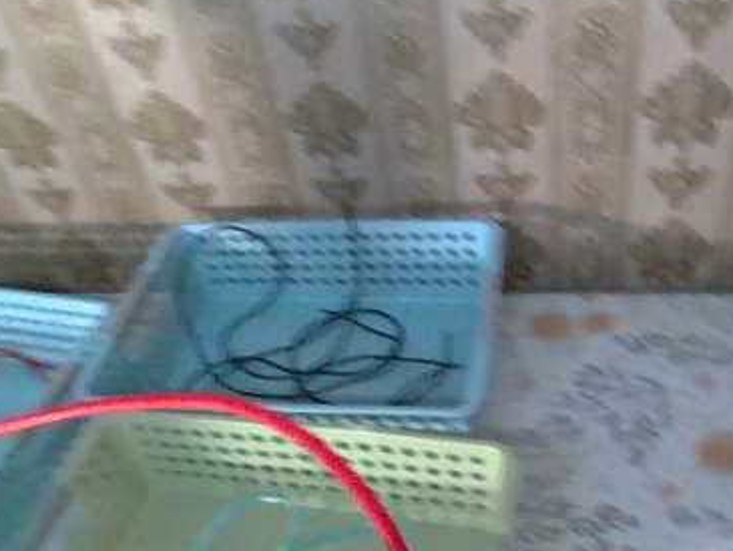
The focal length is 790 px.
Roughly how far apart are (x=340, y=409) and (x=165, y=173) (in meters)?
0.320

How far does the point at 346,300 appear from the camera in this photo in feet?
2.342

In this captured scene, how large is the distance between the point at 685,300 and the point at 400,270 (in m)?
0.246

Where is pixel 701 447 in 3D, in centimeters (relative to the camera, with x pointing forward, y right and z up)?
(53.9, 24.0, -12.2)

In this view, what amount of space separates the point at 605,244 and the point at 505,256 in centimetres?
8.9

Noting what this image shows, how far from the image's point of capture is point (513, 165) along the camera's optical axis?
2.137 feet

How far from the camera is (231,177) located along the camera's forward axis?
2.337 feet

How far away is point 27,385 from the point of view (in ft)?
2.305

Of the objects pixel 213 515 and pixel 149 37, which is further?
pixel 149 37

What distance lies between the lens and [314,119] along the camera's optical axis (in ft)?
2.164

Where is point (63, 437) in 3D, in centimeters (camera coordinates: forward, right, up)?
(59.1, -22.7, -12.2)

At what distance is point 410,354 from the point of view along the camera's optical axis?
65.1 centimetres

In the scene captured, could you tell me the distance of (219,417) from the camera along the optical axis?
520 mm

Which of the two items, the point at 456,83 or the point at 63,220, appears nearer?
the point at 456,83

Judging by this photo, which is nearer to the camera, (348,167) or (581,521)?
(581,521)

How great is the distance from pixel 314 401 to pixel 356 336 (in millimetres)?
76

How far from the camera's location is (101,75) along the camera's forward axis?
0.671m
